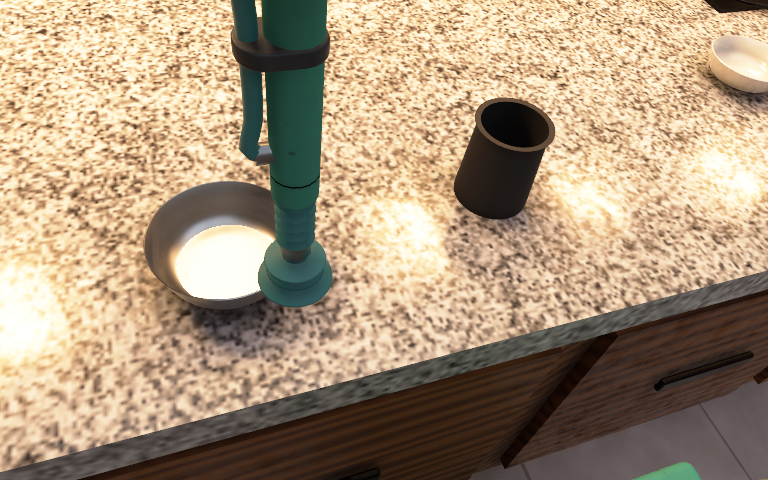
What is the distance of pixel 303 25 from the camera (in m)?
0.158

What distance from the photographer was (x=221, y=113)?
91.5 cm

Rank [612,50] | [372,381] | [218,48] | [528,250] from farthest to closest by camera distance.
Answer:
[612,50] → [218,48] → [528,250] → [372,381]

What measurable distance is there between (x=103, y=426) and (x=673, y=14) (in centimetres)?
133.5

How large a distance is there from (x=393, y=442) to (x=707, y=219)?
1.966 feet

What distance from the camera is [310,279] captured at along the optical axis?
0.245 m

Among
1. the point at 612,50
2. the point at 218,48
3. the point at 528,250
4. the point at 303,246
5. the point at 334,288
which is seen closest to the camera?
the point at 303,246

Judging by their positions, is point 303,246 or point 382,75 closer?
point 303,246

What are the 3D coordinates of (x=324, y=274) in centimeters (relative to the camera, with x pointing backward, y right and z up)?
(-26.1, -2.6, -1.5)

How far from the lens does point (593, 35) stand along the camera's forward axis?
1192 millimetres

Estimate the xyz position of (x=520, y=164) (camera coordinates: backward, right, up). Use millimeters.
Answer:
(-766, 178, 98)

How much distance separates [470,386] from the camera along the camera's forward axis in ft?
2.840

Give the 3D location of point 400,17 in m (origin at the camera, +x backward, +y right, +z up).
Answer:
(-1.149, 0.032, 0.434)

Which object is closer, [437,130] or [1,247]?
[1,247]

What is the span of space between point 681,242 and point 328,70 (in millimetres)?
627

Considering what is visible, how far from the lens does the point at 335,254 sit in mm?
770

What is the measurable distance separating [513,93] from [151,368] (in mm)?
739

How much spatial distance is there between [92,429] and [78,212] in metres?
0.300

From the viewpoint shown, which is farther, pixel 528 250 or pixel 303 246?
pixel 528 250

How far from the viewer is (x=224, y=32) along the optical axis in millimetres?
1050

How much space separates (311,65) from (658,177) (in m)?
0.901

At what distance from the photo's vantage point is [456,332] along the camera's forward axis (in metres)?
0.717

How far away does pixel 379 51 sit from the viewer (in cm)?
106.9
